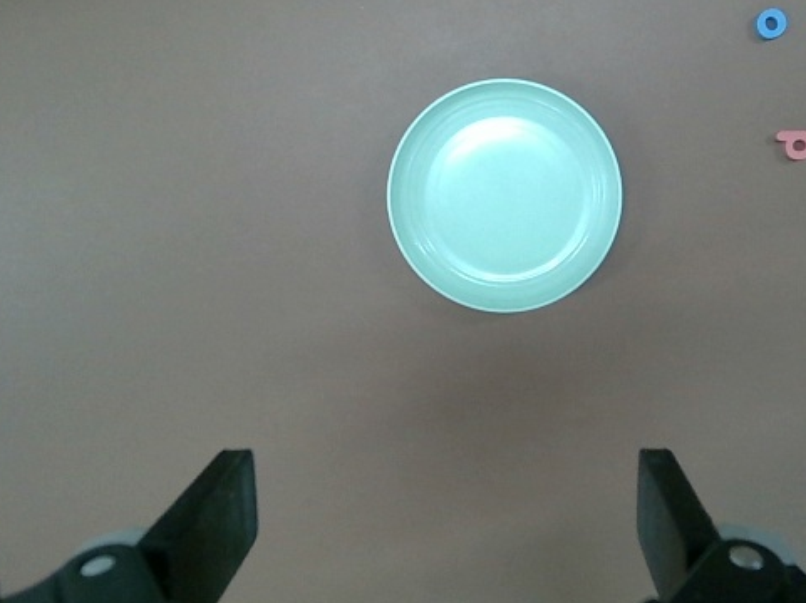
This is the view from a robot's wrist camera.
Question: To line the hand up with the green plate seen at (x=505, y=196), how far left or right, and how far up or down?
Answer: 2.3 cm right; 4.6 cm up

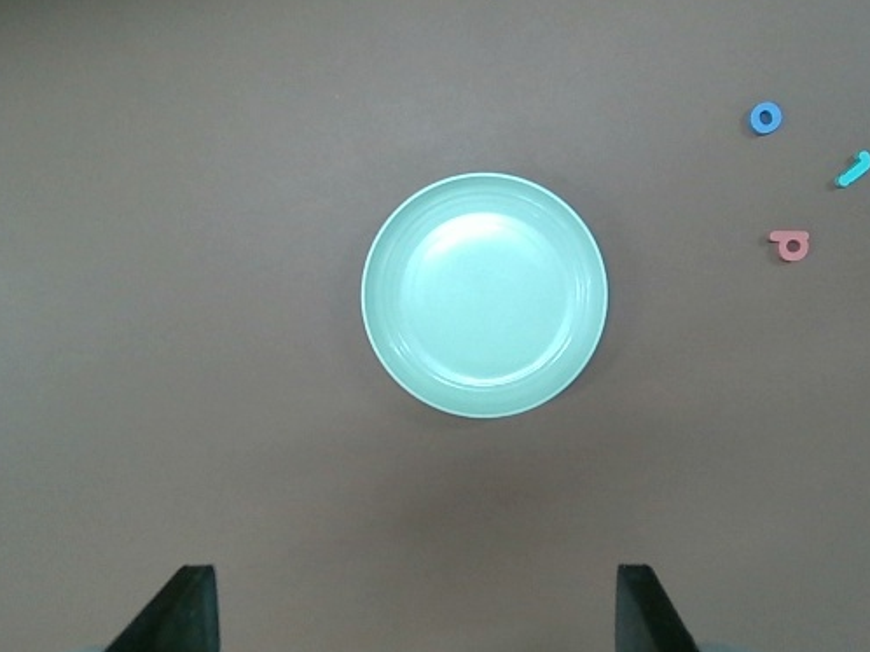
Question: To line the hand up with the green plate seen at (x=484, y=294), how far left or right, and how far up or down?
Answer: 2.9 cm right; 5.1 cm up

